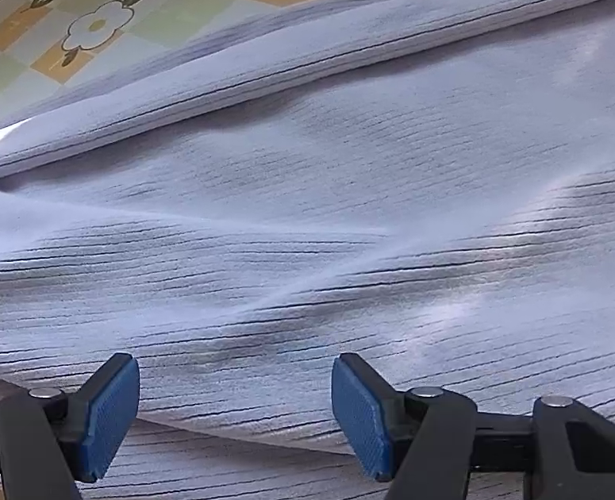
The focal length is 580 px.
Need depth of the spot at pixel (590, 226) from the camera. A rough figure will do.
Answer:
Roughly 18 cm from the viewpoint.
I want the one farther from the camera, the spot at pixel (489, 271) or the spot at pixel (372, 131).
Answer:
That's the spot at pixel (372, 131).
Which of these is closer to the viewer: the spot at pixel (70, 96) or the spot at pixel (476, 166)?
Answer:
Should be the spot at pixel (476, 166).
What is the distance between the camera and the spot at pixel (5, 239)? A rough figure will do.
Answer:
Somewhere near 23 cm.
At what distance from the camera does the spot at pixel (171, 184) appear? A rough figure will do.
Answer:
It's 24 cm away.
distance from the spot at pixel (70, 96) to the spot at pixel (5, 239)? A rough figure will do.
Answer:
Approximately 12 cm.
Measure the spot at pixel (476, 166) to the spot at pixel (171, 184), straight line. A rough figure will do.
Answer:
Roughly 12 cm.
